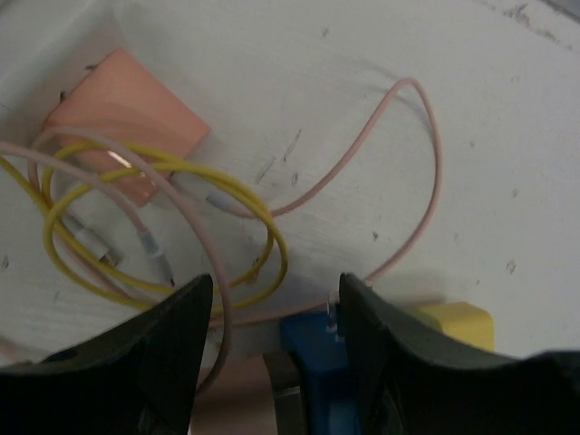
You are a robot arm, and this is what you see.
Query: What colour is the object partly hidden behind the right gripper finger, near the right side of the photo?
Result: Yellow
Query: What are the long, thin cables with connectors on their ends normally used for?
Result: Connecting electronic devices
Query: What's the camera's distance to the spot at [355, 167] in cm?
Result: 18.8 cm
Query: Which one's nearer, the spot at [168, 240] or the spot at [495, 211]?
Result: the spot at [168, 240]
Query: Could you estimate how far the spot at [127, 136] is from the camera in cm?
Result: 12.5 cm
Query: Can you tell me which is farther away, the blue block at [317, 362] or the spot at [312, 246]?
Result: the spot at [312, 246]
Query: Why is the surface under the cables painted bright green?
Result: It isn't green; the surface is a pale, whitish grey with dark scuff marks.
